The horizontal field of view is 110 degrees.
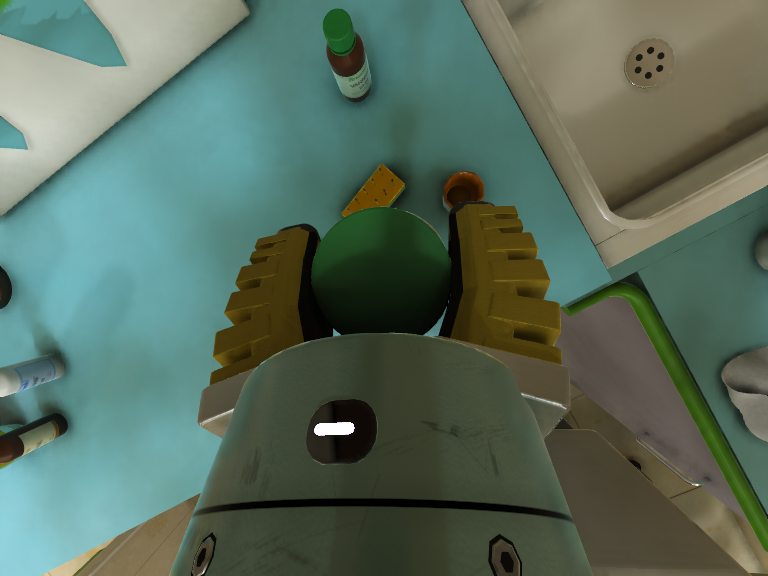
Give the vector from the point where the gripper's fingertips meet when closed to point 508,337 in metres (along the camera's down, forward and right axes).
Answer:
(0.025, -0.056, 0.028)

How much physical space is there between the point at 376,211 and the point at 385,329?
1.53 inches

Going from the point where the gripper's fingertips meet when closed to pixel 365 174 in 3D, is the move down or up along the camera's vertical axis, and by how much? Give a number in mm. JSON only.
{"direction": "up", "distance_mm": 98}

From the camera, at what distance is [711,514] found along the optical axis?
1182 millimetres

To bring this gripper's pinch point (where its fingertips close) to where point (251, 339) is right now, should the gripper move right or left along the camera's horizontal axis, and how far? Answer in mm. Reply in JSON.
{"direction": "left", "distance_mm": 36}

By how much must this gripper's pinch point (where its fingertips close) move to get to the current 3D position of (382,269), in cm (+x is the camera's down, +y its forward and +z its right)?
(0.7, -2.9, -0.1)

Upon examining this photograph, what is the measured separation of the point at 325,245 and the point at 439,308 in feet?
0.141

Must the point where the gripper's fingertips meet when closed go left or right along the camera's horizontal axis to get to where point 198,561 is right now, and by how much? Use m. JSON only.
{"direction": "left", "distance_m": 0.023}

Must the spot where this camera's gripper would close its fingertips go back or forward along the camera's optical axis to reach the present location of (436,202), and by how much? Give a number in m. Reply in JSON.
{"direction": "forward", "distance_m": 0.144}

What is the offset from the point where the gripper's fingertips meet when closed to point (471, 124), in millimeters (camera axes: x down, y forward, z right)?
(-138, 133, 81)

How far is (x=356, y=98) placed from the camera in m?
0.250

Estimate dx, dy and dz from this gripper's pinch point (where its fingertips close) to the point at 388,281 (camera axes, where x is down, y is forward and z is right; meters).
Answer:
(0.011, -0.029, 0.001)

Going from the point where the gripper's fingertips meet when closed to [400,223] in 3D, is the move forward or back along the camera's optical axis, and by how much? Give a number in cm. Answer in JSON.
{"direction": "back", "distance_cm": 3.1}

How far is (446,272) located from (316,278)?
0.141 ft

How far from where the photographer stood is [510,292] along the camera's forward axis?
7.2 cm

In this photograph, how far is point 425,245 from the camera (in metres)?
0.086

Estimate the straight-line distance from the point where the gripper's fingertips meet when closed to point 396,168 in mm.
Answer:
177

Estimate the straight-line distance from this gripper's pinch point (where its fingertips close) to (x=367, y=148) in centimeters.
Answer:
19.0

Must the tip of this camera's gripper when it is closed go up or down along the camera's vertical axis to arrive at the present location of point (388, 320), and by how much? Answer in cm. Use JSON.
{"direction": "down", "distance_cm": 2.4}

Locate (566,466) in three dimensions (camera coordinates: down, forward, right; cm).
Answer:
(53.2, 80.7, 54.4)
